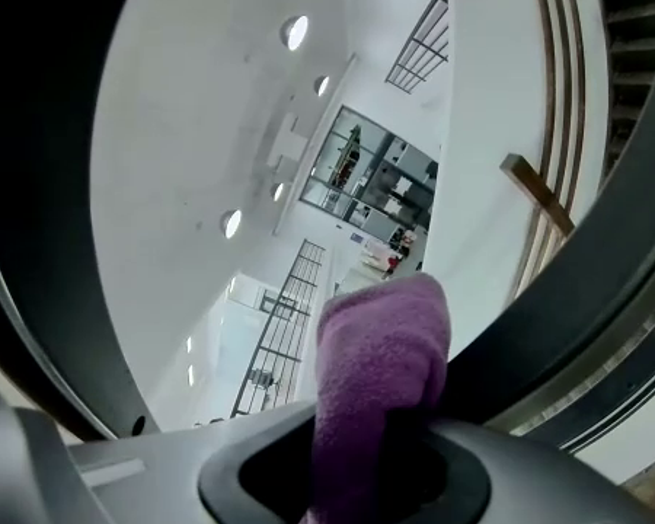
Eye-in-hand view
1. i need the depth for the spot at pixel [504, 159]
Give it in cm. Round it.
118cm
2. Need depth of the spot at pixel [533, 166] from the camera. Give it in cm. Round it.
114cm
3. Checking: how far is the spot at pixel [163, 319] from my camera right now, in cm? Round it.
311cm
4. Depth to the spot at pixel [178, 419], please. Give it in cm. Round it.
521cm
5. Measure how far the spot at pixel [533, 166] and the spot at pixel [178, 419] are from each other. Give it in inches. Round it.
366in
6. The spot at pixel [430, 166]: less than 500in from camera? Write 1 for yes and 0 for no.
1
